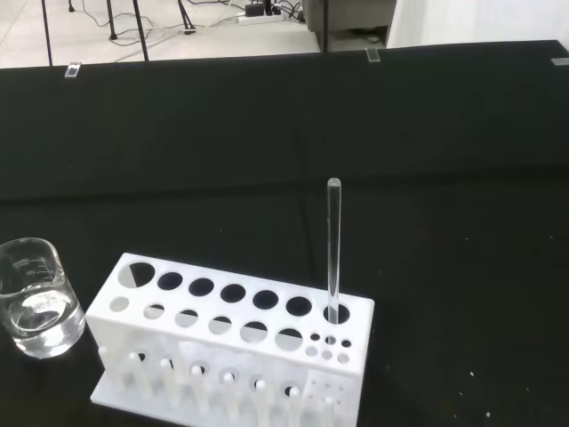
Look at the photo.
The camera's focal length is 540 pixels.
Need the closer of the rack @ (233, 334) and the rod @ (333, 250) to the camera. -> the rod
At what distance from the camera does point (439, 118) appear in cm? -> ~79.0 centimetres
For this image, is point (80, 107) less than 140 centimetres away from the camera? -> yes
